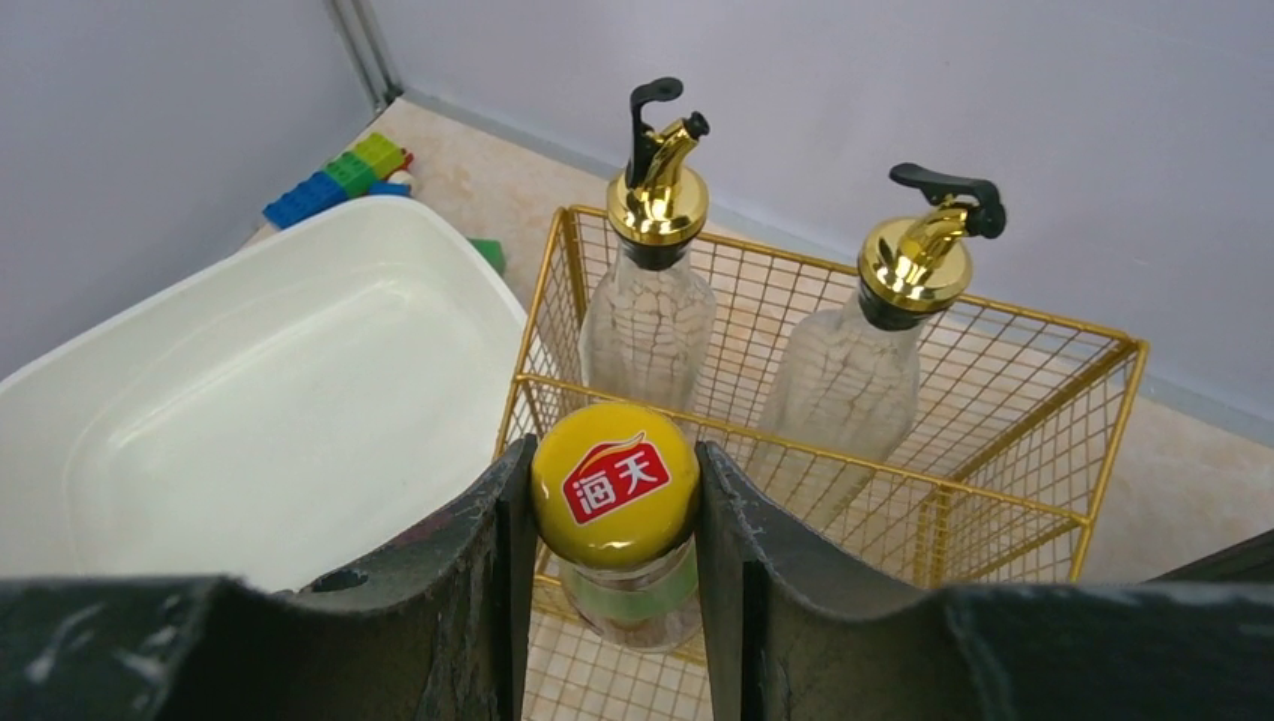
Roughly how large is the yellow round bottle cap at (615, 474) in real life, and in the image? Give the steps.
Real size: about 3.1 cm
Endpoints: (615, 403), (615, 568)
Size in the image = 568 - 403 = 165 px
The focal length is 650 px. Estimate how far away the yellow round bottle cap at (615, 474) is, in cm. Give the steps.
Distance from the camera = focal length * real size / size in the image = 650 * 3.1 / 165 = 12.2 cm
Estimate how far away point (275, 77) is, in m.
0.616
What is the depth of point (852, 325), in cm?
24.2
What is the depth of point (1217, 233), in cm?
42.4
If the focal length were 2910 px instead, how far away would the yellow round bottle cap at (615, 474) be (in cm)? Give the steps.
Distance from the camera = focal length * real size / size in the image = 2910 * 3.1 / 165 = 54.7 cm
